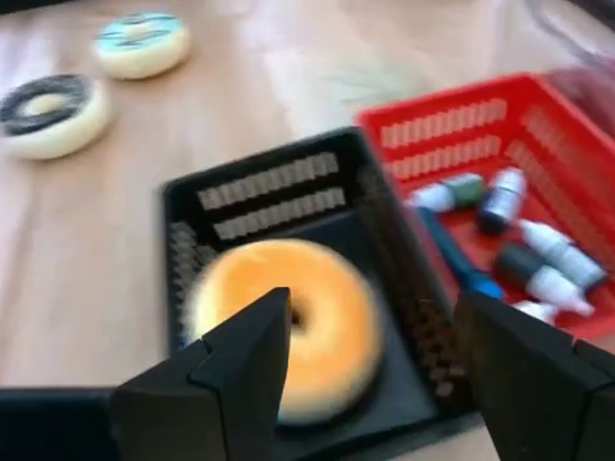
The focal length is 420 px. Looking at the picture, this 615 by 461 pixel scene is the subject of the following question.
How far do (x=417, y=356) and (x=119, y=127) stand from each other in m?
0.291

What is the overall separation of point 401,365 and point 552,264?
97mm

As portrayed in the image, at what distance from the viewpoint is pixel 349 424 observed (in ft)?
0.609

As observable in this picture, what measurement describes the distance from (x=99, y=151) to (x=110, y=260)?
111 millimetres

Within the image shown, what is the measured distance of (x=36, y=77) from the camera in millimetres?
408

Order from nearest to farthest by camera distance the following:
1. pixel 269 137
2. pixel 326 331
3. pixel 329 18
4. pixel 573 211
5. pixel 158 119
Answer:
pixel 326 331, pixel 573 211, pixel 269 137, pixel 158 119, pixel 329 18

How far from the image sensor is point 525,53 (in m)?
0.252

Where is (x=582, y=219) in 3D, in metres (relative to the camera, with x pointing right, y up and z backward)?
(0.149, 0.006, -0.215)

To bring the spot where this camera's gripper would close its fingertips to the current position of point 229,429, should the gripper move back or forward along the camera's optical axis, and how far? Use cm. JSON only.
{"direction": "back", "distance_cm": 4.5}

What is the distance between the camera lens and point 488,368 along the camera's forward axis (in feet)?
0.278

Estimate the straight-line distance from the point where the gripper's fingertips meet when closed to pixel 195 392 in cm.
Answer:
6.1

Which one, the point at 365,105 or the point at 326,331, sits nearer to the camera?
the point at 326,331

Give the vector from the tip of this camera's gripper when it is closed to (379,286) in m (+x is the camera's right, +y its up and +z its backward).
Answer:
(0.023, -0.012, -0.118)

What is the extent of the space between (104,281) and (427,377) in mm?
192

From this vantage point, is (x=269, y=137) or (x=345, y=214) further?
(x=269, y=137)

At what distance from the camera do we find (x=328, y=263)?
0.202m

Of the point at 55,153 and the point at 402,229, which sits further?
the point at 55,153

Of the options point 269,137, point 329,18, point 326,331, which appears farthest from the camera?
point 329,18

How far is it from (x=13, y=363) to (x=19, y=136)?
0.169m

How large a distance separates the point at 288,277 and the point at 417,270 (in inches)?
2.36

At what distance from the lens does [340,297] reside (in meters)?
0.191

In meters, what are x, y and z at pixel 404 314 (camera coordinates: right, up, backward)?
(0.050, -0.043, -0.209)

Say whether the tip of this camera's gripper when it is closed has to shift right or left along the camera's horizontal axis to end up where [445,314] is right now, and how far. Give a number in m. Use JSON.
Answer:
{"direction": "right", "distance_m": 0.038}

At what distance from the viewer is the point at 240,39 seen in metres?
0.414

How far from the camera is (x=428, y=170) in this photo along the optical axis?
265 millimetres

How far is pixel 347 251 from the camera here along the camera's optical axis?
9.62 inches

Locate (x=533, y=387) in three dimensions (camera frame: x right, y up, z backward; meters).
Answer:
(0.039, -0.027, -0.069)
